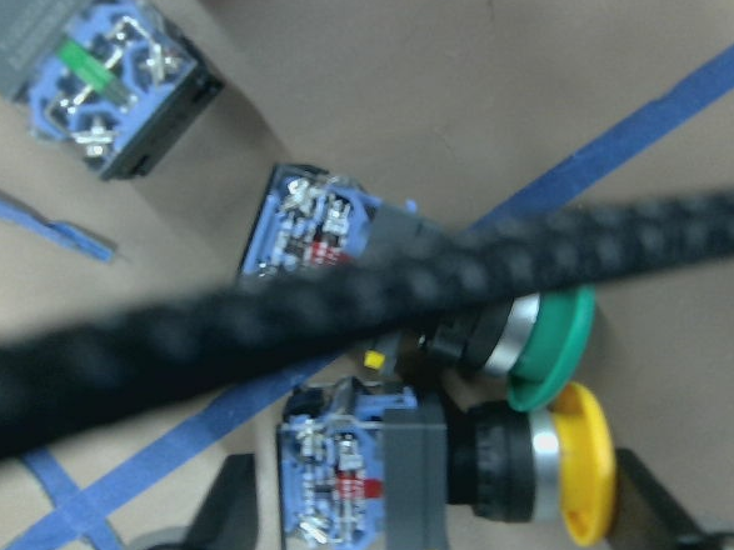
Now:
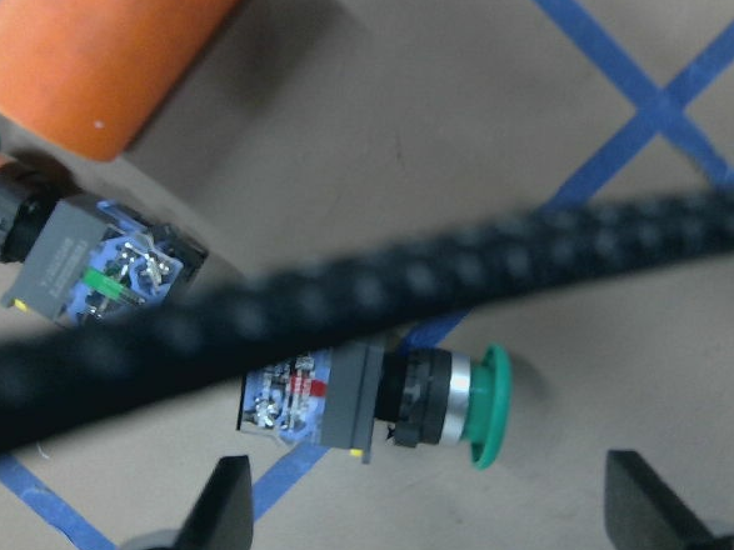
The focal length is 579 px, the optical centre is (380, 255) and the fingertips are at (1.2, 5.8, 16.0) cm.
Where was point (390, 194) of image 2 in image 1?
[469, 56]
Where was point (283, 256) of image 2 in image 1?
[323, 107]
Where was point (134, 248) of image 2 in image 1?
[136, 24]
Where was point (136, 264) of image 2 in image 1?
[135, 49]
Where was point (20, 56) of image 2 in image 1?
out of view
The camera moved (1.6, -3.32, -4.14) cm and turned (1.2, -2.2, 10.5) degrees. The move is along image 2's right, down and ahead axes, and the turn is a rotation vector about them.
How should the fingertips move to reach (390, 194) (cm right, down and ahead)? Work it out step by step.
In image 1: (469, 56)
Lens distortion: small
Without the rotation = (469, 56) rotated by (-1.2, 2.2, -10.5) degrees = (454, 54)
Shift in y = 54 - 194 = -140 px
Pixels from centre = 54 - 255 = -201 px
Depth = (focal length · move down - pixels from centre · move ahead) / shift = (579 · (-3.32) - (-201) · (-4.14)) / (-140) = (-1922.28 - 832.14) / (-140) = -2754.42 / (-140) = 19.7 cm
Right of the camera = (x - centre x) · depth / focal length = (390 - 380) · 19.7 / 579 = 0.3 cm
Down from the camera = (y - centre y) · depth / focal length = (194 - 255) · 19.7 / 579 = -2.1 cm
From the fingertips = (right, down, depth) - fingertips = (0.3, -2.1, 19.7) - (1.2, 5.8, 16.0) = (-0.9, -7.9, 3.7) cm
If I closed now, would that point be between the fingertips? no
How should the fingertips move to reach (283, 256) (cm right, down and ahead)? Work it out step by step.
In image 1: (323, 107)
Lens distortion: small
Without the rotation = (323, 107) rotated by (-1.2, 2.2, -10.5) degrees = (321, 131)
Shift in y = 131 - 256 = -125 px
Pixels from centre = 131 - 255 = -124 px
Depth = (focal length · move down - pixels from centre · move ahead) / shift = (579 · (-3.32) - (-124) · (-4.14)) / (-125) = (-1922.28 - 513.36) / (-125) = -2435.64 / (-125) = 19.5 cm
Right of the camera = (x - centre x) · depth / focal length = (283 - 380) · 19.5 / 579 = -3.3 cm
Down from the camera = (y - centre y) · depth / focal length = (256 - 255) · 19.5 / 579 = 0.0 cm
From the fingertips = (right, down, depth) - fingertips = (-3.3, 0.0, 19.5) - (1.2, 5.8, 16.0) = (-4.5, -5.8, 3.5) cm
If I closed now, would that point be between the fingertips? no
